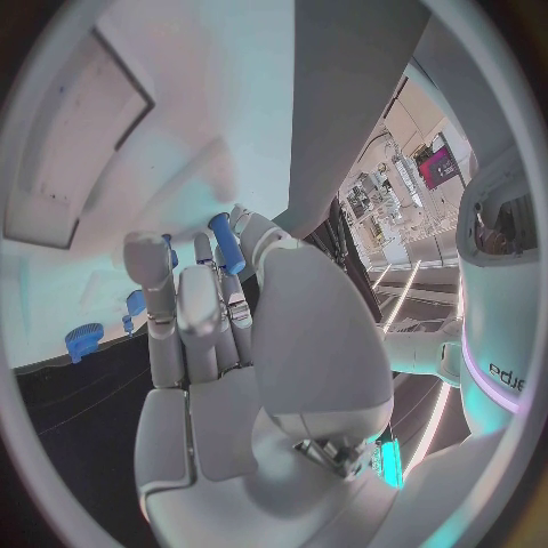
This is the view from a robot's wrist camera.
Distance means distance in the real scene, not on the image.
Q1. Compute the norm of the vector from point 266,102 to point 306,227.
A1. 42.6 cm

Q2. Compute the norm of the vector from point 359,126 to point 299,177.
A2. 9.5 cm

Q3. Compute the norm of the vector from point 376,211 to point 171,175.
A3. 382.5 cm

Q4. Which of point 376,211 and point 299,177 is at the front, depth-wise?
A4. Point 299,177

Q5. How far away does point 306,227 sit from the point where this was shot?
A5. 47.4 cm

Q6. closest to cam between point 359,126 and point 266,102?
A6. Point 266,102

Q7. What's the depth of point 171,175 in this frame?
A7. 7.0 cm

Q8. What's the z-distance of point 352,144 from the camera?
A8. 16.3 cm

